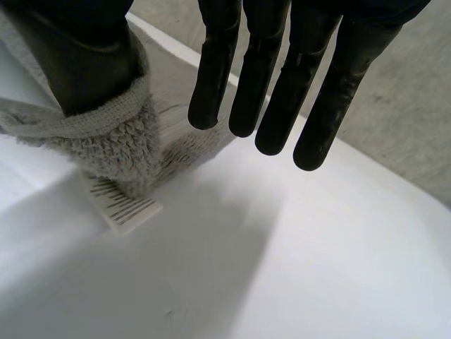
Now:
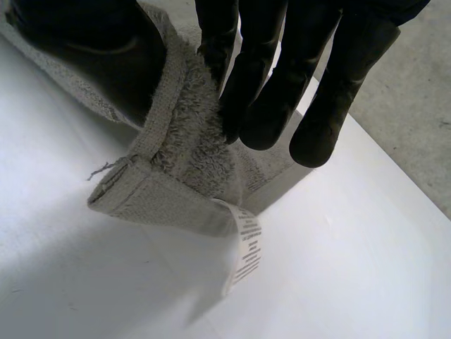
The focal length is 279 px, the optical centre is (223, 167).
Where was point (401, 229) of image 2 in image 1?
[385, 200]
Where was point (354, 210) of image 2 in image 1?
[343, 192]
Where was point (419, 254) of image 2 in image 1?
[410, 217]
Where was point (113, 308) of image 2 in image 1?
out of view
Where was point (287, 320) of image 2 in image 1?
[349, 326]
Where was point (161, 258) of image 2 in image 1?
[186, 301]
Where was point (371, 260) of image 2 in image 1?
[381, 235]
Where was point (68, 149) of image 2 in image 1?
[14, 196]
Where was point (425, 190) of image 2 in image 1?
[381, 162]
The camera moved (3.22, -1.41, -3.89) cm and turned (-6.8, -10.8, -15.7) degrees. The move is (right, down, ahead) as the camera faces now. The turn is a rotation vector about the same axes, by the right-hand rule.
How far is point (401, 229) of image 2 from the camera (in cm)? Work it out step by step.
Same point in image 1: (385, 200)
Lens distortion: small
With the camera's turn undone = (385, 200) rotated by (6.8, 10.8, 15.7) degrees = (447, 225)
Shift in x = 447 - 401 = 46 px
Pixels from centre = 447 - 223 = 224 px
Depth = (focal length * move right - pixels from centre * move ahead) / shift = (279 * 3.22 - 224 * (-3.89)) / 46 = (898.38 - (-871.36)) / 46 = 1769.74 / 46 = 38.5 cm
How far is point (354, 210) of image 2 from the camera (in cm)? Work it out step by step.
Same point in image 1: (343, 192)
Lens distortion: small
With the camera's turn undone = (343, 192) rotated by (6.8, 10.8, 15.7) degrees = (401, 202)
Shift in x = 401 - 354 = 47 px
Pixels from centre = 401 - 223 = 178 px
Depth = (focal length * move right - pixels from centre * move ahead) / shift = (279 * 3.22 - 178 * (-3.89)) / 47 = (898.38 - (-692.42)) / 47 = 1590.8 / 47 = 33.8 cm
